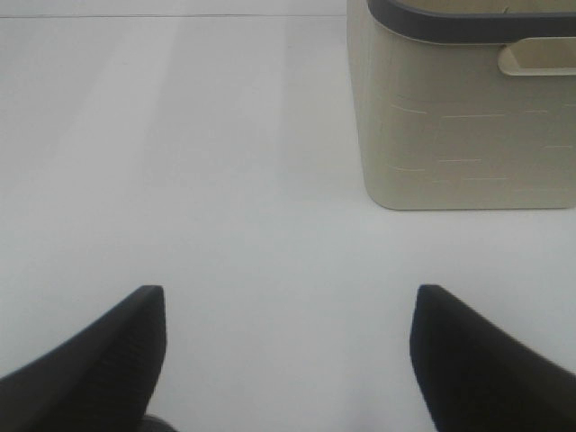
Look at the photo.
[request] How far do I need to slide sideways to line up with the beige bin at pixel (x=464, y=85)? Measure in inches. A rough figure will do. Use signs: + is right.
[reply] 5
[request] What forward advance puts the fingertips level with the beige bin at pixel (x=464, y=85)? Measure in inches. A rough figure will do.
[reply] 8
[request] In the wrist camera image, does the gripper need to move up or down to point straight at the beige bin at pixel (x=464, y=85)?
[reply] up
